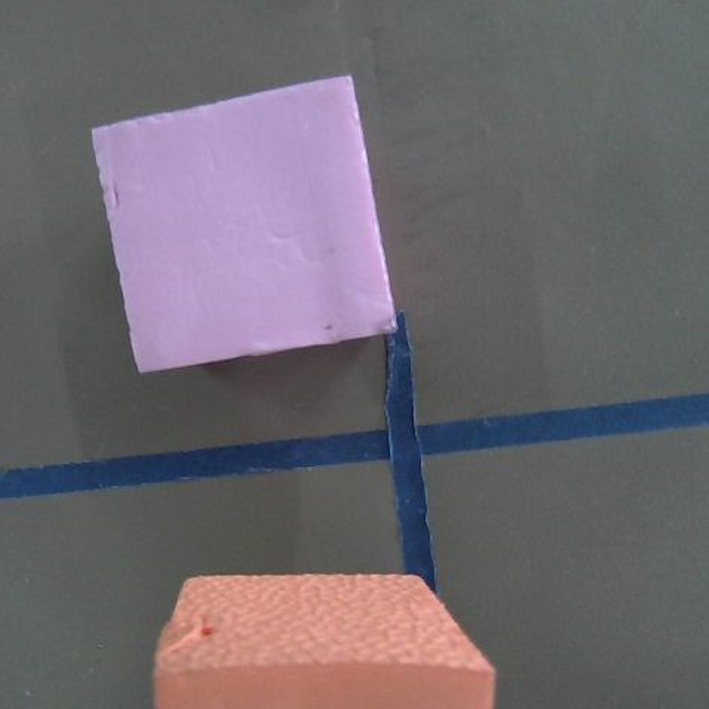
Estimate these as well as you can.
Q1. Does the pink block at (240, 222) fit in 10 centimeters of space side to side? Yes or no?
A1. Yes.

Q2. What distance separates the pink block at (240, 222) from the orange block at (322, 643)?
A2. 9.5 centimeters.

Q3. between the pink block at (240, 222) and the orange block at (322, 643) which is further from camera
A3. The pink block.

